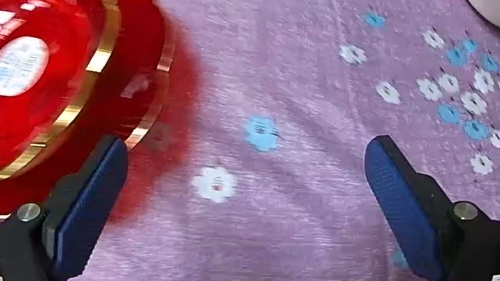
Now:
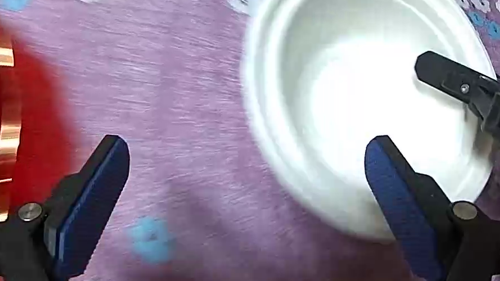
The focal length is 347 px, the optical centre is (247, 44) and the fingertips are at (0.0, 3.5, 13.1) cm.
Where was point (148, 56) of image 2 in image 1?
[248, 13]
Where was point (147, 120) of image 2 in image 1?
[254, 53]
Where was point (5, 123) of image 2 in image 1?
[163, 54]
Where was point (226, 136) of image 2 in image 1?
[312, 64]
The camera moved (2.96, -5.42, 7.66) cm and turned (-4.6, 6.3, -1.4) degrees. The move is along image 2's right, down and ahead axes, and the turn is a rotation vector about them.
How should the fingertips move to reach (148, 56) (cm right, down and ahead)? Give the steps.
Match in image 1: (248, 13)
Lens distortion: small
Without the rotation = (248, 13) rotated by (4.6, -6.3, 1.4) degrees = (211, -16)
Shift in y = -16 - 56 = -72 px
Pixels from centre = -16 - 44 = -60 px
Depth = (focal length · move down - pixels from centre · move ahead) / shift = (347 · (-5.42) - (-60) · 7.66) / (-72) = (-1880.74 - (-459.6)) / (-72) = -1421.14 / (-72) = 19.7 cm
Right of the camera ≈ -5.8 cm
Down from the camera ≈ 0.7 cm
From the fingertips = (right, down, depth) - fingertips = (-5.8, 0.7, 19.7) - (0.0, 3.5, 13.1) = (-5.8, -2.8, 6.6) cm
If I closed now, would that point be between the fingertips? no
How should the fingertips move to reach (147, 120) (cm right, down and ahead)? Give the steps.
Match in image 1: (254, 53)
Lens distortion: small
Without the rotation = (254, 53) rotated by (4.6, -6.3, 1.4) degrees = (216, 25)
Shift in y = 25 - 120 = -95 px
Pixels from centre = 25 - 44 = -19 px
Depth = (focal length · move down - pixels from centre · move ahead) / shift = (347 · (-5.42) - (-19) · 7.66) / (-95) = (-1880.74 - (-145.54)) / (-95) = -1735.2 / (-95) = 18.3 cm
Right of the camera ≈ -5.5 cm
Down from the camera ≈ 4.2 cm
From the fingertips = (right, down, depth) - fingertips = (-5.5, 4.2, 18.3) - (0.0, 3.5, 13.1) = (-5.5, 0.7, 5.2) cm
If I closed now, would that point be between the fingertips? no
